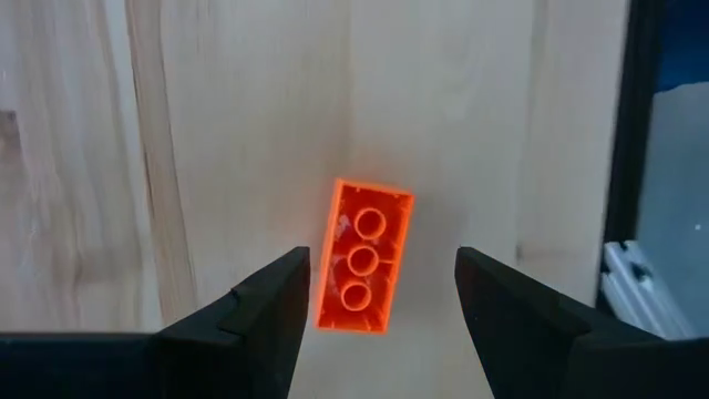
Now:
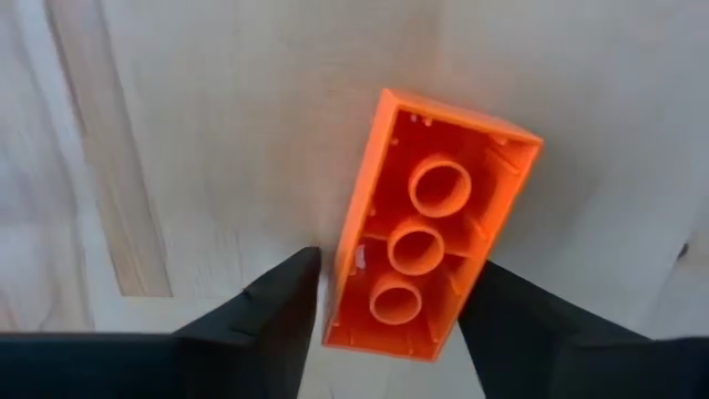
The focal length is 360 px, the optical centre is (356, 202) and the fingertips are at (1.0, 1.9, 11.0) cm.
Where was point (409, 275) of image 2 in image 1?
[361, 276]
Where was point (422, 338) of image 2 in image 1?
[374, 319]
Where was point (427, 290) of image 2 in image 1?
[373, 286]
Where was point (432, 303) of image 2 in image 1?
[375, 295]
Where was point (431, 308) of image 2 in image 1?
[375, 299]
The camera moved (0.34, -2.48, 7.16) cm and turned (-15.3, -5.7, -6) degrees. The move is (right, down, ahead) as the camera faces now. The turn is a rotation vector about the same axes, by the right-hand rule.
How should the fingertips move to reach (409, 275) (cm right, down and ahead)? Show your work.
Same point in image 1: (361, 276)
Lens distortion: small
Without the rotation = (361, 276) rotated by (15.3, 5.7, 6) degrees = (394, 181)
Disparity in y = 181 − 275 = -94 px
Pixels from centre = 181 − 202 = -21 px
Depth = (focal length × move down − pixels from centre × move ahead) / disparity = (360 × (-2.48) − (-21) × 7.16) / (-94) = (-892.8 − (-150.36)) / (-94) = -742.44 / (-94) = 7.9 cm
Right of the camera = (x − centre x) × depth / focal length = (409 − 356) × 7.9 / 360 = 1.2 cm
Down from the camera = (y − centre y) × depth / focal length = (275 − 202) × 7.9 / 360 = 1.6 cm
Offset = (right, down, depth) − fingertips = (1.2, 1.6, 7.9) − (1.0, 1.9, 11.0) = (0.2, -0.3, -3.1) cm
Between the fingers? maybe
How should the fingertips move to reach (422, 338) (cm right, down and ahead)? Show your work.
Same point in image 1: (374, 319)
Lens distortion: small
Without the rotation = (374, 319) rotated by (15.3, 5.7, 6) degrees = (402, 223)
Disparity in y = 223 − 338 = -115 px
Pixels from centre = 223 − 202 = 21 px
Depth = (focal length × move down − pixels from centre × move ahead) / disparity = (360 × (-2.48) − 21 × 7.16) / (-115) = (-892.8 − 150.36) / (-115) = -1043.16 / (-115) = 9.1 cm
Right of the camera = (x − centre x) × depth / focal length = (422 − 356) × 9.1 / 360 = 1.7 cm
Down from the camera = (y − centre y) × depth / focal length = (338 − 202) × 9.1 / 360 = 3.4 cm
Offset = (right, down, depth) − fingertips = (1.7, 3.4, 9.1) − (1.0, 1.9, 11.0) = (0.7, 1.5, -1.9) cm
Between the fingers? yes
